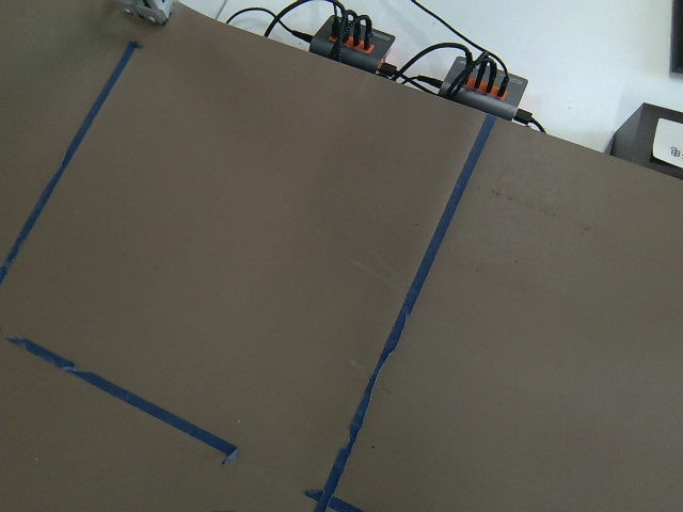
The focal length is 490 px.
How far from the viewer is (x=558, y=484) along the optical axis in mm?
419

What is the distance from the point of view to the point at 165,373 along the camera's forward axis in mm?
471

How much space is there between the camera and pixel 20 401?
0.478m

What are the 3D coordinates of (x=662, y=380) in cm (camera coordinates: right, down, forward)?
(28.0, 11.1, 43.2)

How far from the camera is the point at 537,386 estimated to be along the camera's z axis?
440 millimetres

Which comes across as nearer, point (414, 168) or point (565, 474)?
point (565, 474)

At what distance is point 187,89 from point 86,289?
238 millimetres

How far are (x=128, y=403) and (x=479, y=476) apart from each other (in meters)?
0.328

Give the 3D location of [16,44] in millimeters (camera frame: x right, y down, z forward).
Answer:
(-383, -247, 576)

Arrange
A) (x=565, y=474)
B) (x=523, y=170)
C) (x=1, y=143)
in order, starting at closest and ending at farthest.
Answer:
(x=565, y=474) → (x=523, y=170) → (x=1, y=143)

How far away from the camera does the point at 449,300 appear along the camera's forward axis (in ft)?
1.523

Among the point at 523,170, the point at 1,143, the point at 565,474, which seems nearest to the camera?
the point at 565,474

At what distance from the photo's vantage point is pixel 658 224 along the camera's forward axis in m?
0.463

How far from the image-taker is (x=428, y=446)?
43.5cm

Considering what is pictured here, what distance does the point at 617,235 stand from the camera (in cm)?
46.4

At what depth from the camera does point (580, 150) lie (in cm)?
48.6

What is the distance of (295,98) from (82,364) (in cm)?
34.4

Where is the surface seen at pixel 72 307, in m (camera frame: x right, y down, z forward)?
(-0.272, 0.054, 0.496)

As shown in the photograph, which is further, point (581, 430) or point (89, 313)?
point (89, 313)

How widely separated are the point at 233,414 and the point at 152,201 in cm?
23.3

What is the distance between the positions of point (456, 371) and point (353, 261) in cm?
14.0

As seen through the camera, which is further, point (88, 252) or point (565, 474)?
point (88, 252)

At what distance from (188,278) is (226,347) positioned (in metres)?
0.080
